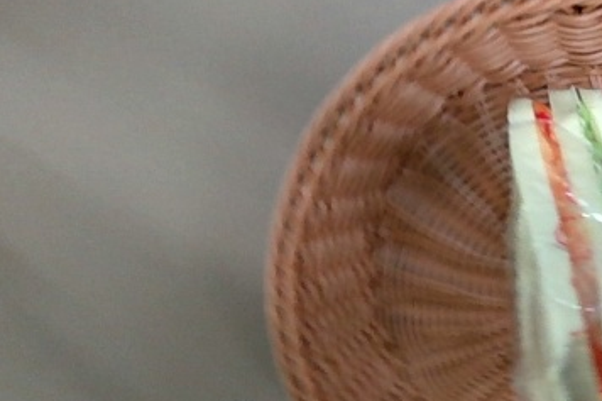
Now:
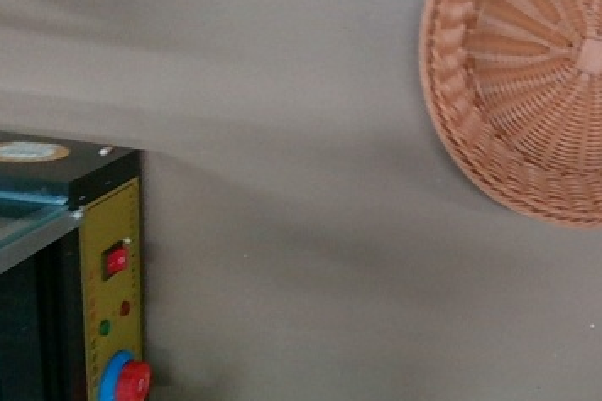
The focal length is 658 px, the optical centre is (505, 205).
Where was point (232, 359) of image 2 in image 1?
out of view
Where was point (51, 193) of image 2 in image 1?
out of view
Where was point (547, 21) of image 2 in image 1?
hidden
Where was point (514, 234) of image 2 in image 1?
out of view
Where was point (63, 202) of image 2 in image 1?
out of view
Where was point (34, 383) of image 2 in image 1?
out of view
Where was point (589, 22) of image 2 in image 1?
out of view
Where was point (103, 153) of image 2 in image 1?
out of view
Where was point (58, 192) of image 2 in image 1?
out of view
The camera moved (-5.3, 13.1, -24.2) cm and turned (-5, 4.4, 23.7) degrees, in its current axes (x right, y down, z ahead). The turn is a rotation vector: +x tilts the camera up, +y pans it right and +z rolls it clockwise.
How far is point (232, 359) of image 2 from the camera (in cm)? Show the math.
Same point in image 1: out of view, so can't triangulate
Depth ≈ 65.8 cm
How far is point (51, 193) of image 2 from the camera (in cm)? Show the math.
Same point in image 1: out of view, so can't triangulate
Depth ≈ 47.6 cm
